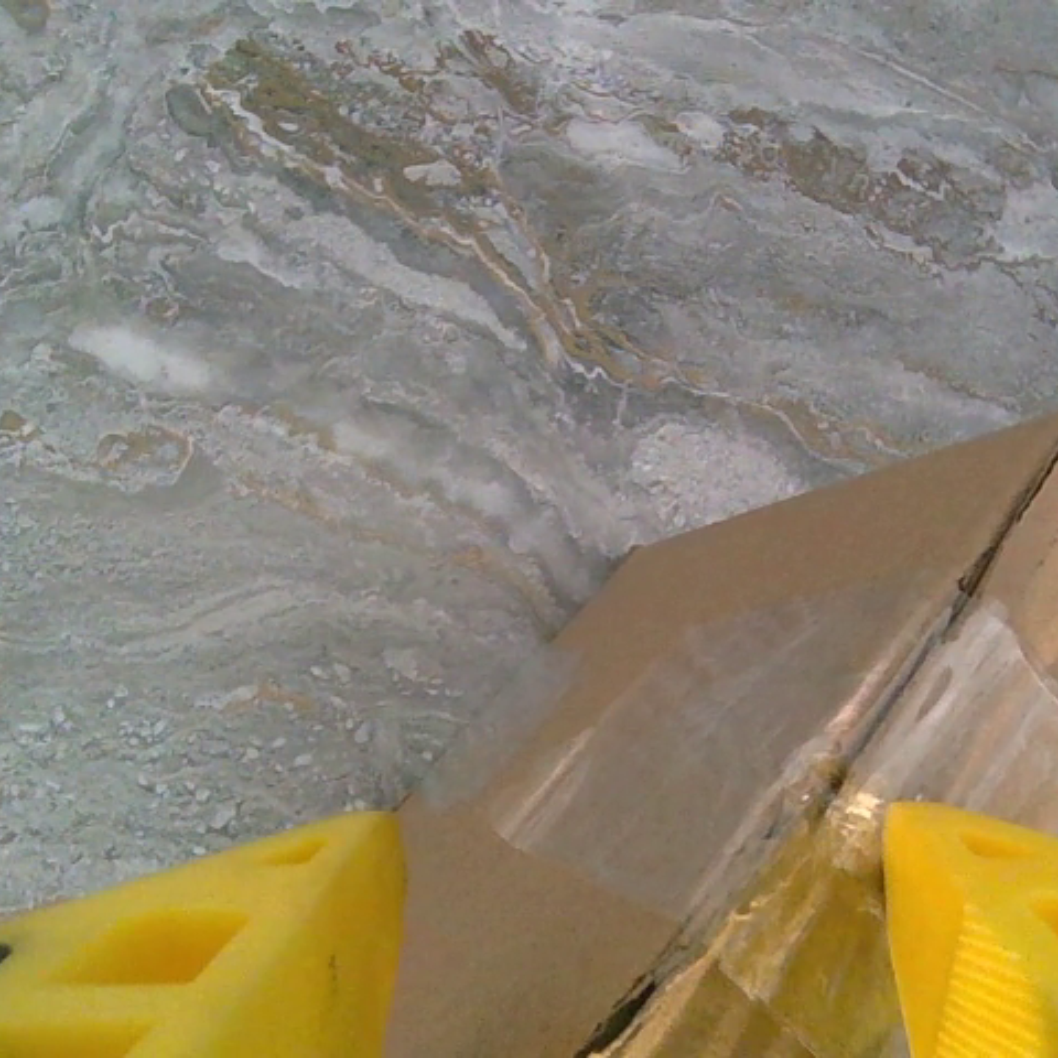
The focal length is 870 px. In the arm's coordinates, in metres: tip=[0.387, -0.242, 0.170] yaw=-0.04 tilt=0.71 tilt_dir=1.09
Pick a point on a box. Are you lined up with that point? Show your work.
Box: at (999, 627)
Spot straight below the gripper: (458, 765)
Gap right in the picture: about 0.042 m
Gap up in the picture: about 0.025 m
Picture right, in the arm's axes = (cos(yaw), sin(yaw)) = (cos(-0.04), sin(-0.04)) = (0.999, -0.040)
Picture up, in the arm's axes = (-sin(yaw), cos(yaw)) = (0.040, 0.999)
Move = gap right * picture right + gap up * picture up = 0.042 * (0.999, -0.040) + 0.025 * (0.040, 0.999) = (0.043, 0.023) m
Target = tip + move = (0.387, -0.242) + (0.043, 0.023) = (0.430, -0.219) m
Length of the move = sqrt(0.043^2 + 0.023^2) = 0.049 m
Lined up (within 0.02 m)? 0.049 >= 0.02, so no
